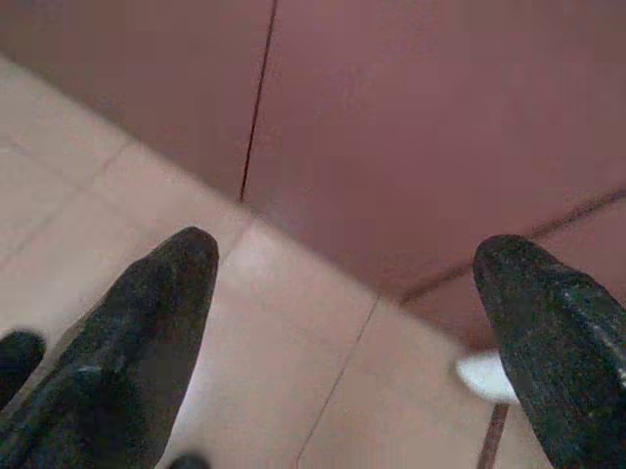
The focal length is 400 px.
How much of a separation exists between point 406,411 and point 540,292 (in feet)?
2.337

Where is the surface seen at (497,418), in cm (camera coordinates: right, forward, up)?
(33.7, 72.0, -34.9)

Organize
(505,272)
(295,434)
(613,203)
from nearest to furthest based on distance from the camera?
1. (505,272)
2. (613,203)
3. (295,434)

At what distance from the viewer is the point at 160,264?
0.247 feet

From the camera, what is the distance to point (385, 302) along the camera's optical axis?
0.771m

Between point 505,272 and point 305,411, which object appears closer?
point 505,272

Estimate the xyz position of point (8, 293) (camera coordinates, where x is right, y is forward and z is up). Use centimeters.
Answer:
(-49.3, 63.2, -10.4)

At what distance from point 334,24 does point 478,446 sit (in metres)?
0.736

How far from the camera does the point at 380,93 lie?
1.217 feet

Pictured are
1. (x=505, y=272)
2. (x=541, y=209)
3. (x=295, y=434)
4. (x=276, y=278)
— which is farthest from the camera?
(x=276, y=278)

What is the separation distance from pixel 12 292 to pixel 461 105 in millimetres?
713

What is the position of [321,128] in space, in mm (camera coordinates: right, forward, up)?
(9, 455, 116)

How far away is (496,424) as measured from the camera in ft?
2.345

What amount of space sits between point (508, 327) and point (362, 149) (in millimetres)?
380

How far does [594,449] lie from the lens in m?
0.060

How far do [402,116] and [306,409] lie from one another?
51.2 cm

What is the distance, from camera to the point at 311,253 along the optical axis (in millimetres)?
771

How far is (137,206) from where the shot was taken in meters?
0.730

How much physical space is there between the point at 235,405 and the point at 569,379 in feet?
2.155

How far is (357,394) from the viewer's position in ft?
2.271

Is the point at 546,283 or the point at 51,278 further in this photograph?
the point at 51,278

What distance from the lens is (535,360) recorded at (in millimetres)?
74

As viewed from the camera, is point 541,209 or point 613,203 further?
point 541,209
